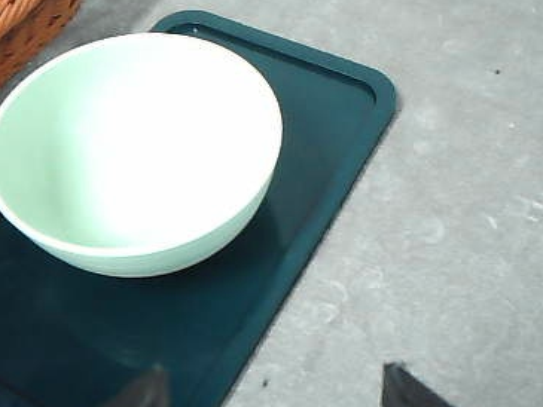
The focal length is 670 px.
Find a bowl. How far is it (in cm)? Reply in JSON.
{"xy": [131, 153], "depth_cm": 35.8}
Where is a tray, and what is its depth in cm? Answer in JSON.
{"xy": [31, 336], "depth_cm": 31.7}
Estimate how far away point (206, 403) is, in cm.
29.3
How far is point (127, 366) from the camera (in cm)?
30.7
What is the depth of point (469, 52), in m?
0.421
